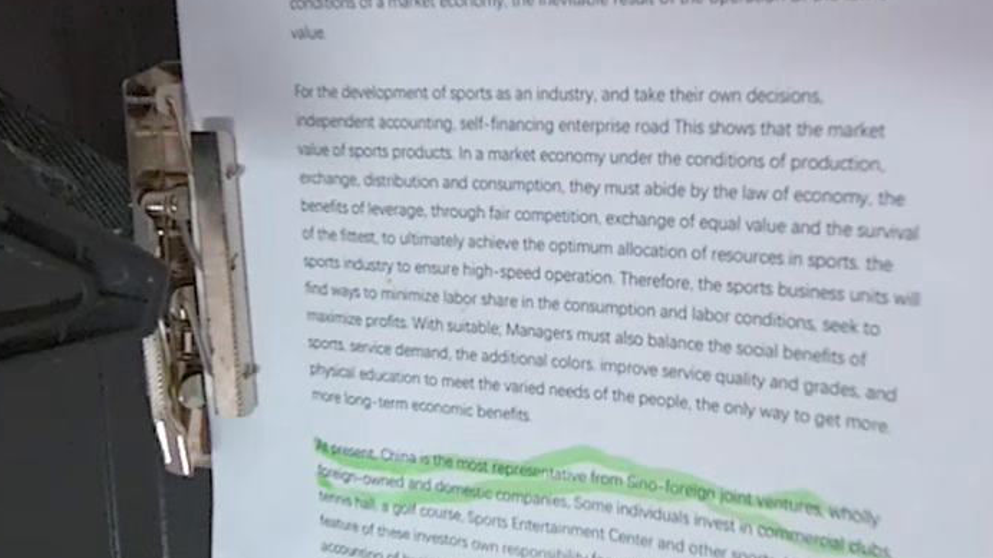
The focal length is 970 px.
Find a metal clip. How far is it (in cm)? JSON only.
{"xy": [182, 158], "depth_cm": 24.4}
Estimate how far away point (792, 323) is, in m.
0.210
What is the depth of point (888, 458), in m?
0.209
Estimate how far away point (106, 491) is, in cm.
27.3
